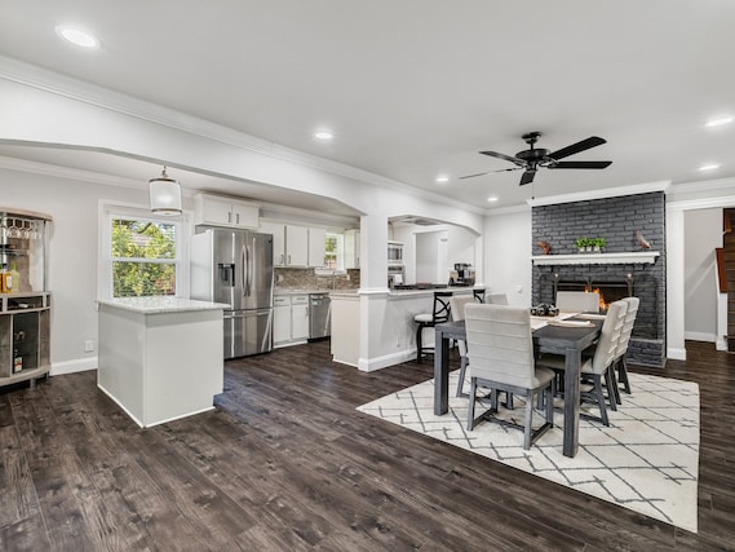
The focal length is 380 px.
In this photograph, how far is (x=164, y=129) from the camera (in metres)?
2.91

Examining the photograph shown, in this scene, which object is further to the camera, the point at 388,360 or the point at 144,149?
the point at 388,360

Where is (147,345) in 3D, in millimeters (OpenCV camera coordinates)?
(-1732, 551, 2977)

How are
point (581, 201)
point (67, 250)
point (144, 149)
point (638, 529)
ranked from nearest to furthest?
1. point (638, 529)
2. point (144, 149)
3. point (67, 250)
4. point (581, 201)

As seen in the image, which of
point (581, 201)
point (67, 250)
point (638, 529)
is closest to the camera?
point (638, 529)

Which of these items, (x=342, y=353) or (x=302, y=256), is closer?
(x=342, y=353)

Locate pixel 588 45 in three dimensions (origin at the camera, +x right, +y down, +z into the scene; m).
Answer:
(1.21, -1.26, 2.08)

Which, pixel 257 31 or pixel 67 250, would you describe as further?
pixel 67 250

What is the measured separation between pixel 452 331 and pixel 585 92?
1964 millimetres

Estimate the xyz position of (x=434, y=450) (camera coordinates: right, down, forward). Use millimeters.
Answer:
(463, 1205, 2620)

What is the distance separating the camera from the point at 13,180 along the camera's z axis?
13.6ft

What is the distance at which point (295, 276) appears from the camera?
7.09 metres

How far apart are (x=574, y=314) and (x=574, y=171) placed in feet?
5.83

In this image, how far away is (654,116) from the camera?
3.00 meters

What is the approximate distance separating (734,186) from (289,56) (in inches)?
236

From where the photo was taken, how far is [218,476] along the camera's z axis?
228cm

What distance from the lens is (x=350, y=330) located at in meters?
5.00

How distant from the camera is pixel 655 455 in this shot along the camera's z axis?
101 inches

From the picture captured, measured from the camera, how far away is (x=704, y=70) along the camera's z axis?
232 cm

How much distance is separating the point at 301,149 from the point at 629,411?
3875 mm

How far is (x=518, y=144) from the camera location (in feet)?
11.8

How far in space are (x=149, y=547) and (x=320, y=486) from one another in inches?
33.9

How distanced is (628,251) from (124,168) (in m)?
6.77
